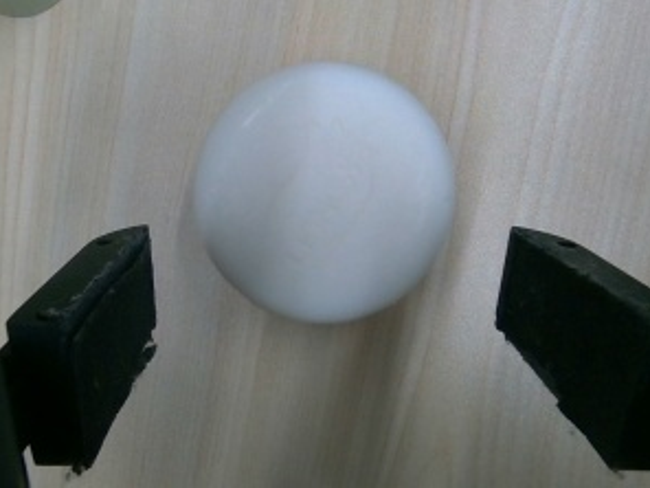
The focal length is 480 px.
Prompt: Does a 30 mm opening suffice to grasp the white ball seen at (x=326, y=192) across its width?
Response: no

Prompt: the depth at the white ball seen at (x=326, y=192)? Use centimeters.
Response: 11.3 cm

